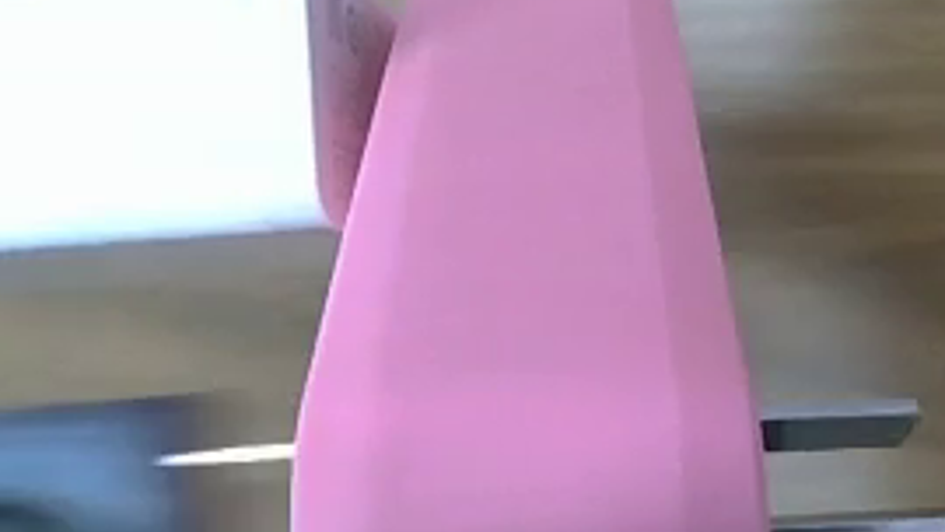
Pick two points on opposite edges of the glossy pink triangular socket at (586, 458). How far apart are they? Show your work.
Actual span ≈ 3.2 cm
Opposite edges: (299, 458), (761, 458)
Span in the image = 761 − 299 = 462 px
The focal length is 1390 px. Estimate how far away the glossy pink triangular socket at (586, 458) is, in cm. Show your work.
Distance from the camera = focal length × actual span / span in the image = 1390 × 3.2 / 462 = 9.6 cm
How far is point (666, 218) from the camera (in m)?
0.116
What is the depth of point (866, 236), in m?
0.247
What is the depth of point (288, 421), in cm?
32.6
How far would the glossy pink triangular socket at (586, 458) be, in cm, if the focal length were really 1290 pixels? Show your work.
Distance from the camera = focal length × actual span / span in the image = 1290 × 3.2 / 462 = 8.9 cm
